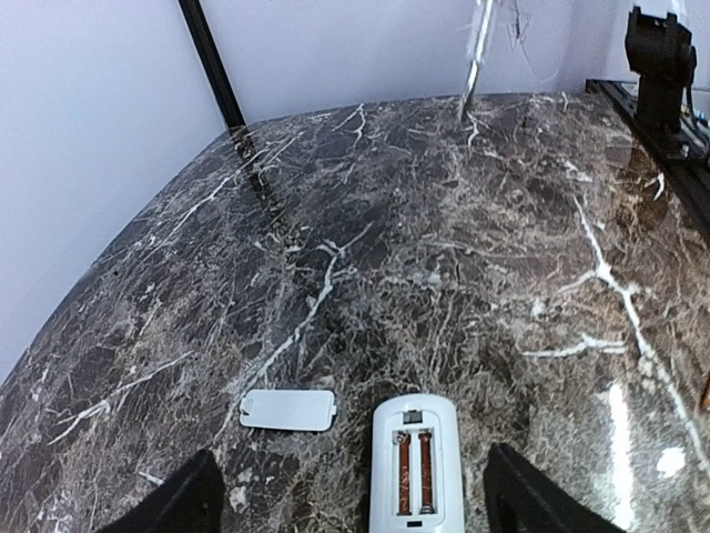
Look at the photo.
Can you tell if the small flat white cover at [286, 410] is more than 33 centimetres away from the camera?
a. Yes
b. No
b.
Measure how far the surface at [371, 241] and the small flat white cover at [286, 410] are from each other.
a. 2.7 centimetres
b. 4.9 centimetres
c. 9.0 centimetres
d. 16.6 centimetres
d.
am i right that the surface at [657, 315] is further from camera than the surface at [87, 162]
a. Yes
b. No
b.
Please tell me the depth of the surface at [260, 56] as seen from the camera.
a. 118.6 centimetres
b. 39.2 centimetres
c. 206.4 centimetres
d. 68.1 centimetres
d.
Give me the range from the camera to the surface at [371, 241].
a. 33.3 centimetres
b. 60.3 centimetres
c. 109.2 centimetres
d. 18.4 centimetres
a.
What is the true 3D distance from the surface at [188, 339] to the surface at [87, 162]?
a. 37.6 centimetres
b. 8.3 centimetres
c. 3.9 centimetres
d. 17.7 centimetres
a.
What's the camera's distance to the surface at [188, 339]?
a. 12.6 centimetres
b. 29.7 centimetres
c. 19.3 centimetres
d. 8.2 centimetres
b.
